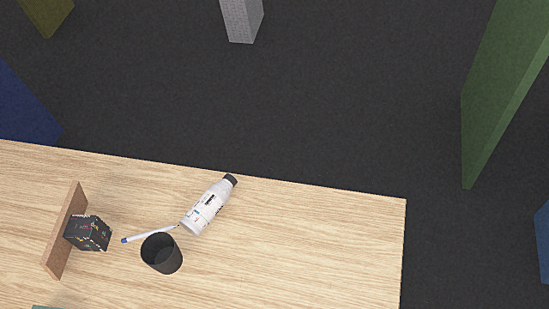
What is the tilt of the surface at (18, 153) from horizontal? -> ~0°
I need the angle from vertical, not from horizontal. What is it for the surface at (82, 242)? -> ~0°
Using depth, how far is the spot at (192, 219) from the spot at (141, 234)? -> ~119 mm
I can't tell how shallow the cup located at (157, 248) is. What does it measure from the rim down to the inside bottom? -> ~58 mm
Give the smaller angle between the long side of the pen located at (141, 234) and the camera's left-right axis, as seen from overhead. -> ~14°
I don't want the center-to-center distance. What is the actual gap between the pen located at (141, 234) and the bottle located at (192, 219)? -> ~14 mm
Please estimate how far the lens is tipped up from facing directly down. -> ~35°
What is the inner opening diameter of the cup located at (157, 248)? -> ~61 mm
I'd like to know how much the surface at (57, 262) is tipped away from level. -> ~73°
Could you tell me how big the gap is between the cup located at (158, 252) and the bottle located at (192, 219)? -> ~34 mm
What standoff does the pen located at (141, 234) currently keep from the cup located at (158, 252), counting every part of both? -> ~35 mm
